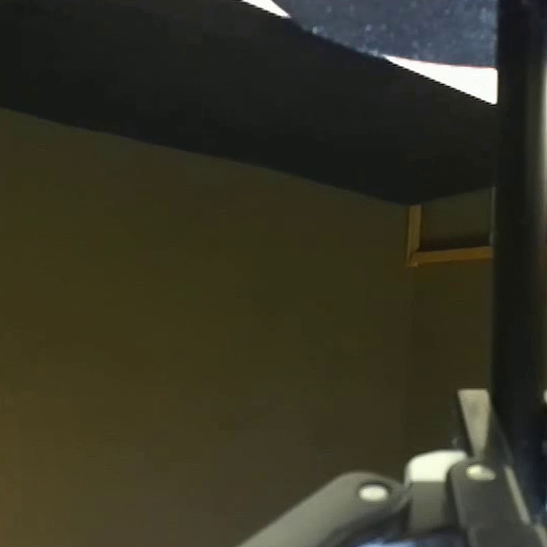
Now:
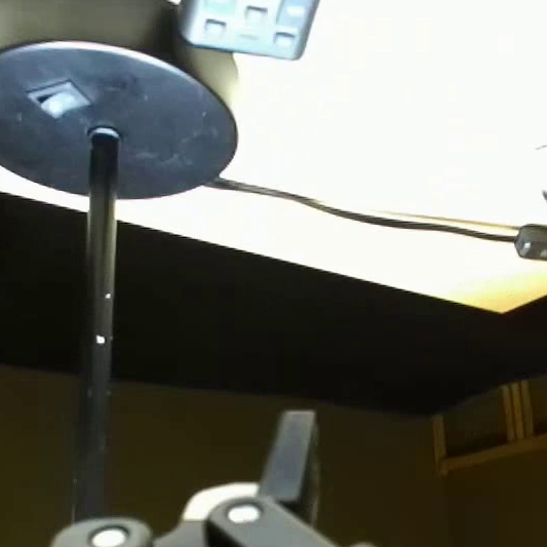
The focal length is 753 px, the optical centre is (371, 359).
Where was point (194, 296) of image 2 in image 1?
[186, 44]
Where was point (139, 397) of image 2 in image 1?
[100, 149]
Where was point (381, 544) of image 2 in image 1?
[344, 331]
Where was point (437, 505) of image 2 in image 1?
[403, 297]
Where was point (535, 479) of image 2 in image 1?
hidden
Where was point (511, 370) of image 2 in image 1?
hidden
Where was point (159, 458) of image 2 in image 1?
[122, 221]
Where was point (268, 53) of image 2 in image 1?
out of view
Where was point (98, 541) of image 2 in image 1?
on the gripper
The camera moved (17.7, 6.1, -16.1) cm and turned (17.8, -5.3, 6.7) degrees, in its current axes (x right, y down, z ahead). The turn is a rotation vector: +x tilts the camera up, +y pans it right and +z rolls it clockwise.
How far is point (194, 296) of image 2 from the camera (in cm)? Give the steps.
In image 1: (186, 44)
Lens distortion: small
Corrected for the turn = (186, 44) rotated by (-17.8, 5.3, -6.7) degrees = (250, 315)
Shift in x = 250 − 194 = 56 px
Pixels from centre = 250 − 371 = -121 px
Depth = (focal length × move right − pixels from centre × move ahead) / shift = (753 × 17.7 − (-121) × (-16.1)) / 56 = (13328.1 − 1948.1) / 56 = 11380 / 56 = 203.2 cm
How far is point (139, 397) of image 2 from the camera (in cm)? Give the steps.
In image 1: (100, 149)
Lens distortion: small
Corrected for the turn = (100, 149) rotated by (-17.8, 5.3, -6.7) degrees = (176, 417)
Shift in x = 176 − 139 = 37 px
Pixels from centre = 176 − 371 = -195 px
Depth = (focal length × move right − pixels from centre × move ahead) / shift = (753 × 17.7 − (-195) × (-16.1)) / 37 = (13328.1 − 3139.5) / 37 = 10188.6 / 37 = 275.4 cm
